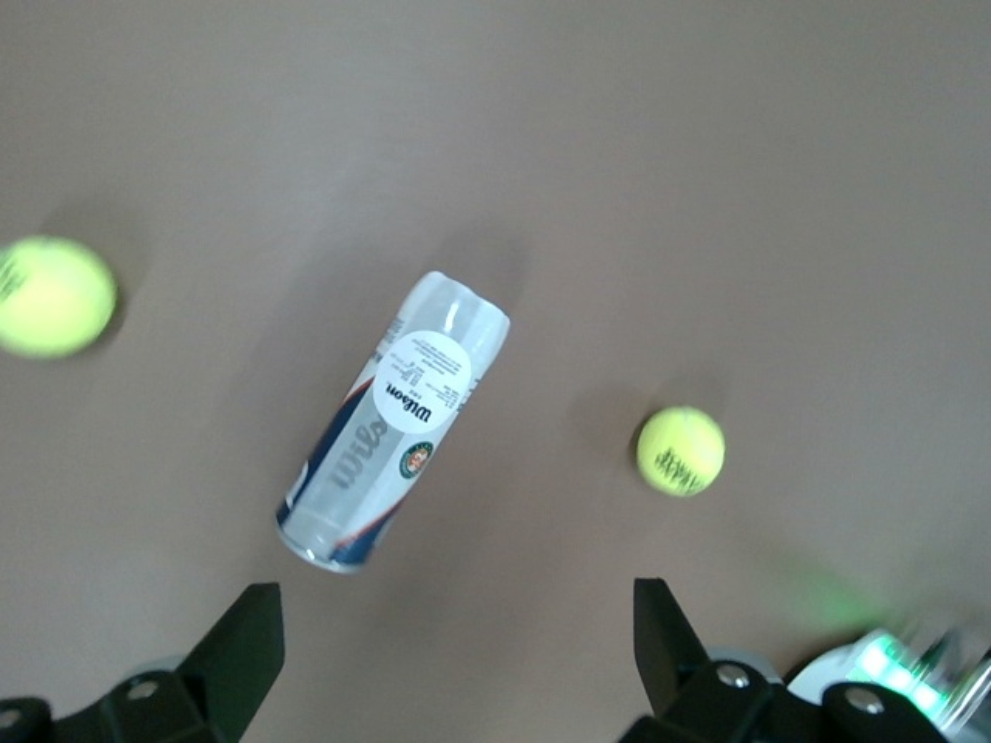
Q: Measured only along the gripper's pointing direction, how far away from the fingertips is the can located at x=445, y=336? Use centimeters. No need to be exact.
A: about 24 centimeters
Q: whats the distance to the tennis ball located at x=56, y=285 from the gripper fingers
Use centimeters. No need to be exact.
A: about 33 centimeters
Q: Aligning with the can located at x=445, y=336. Lateral correction? Vertical correction? Use centimeters. No need to be exact.
A: left by 2 centimeters and up by 6 centimeters
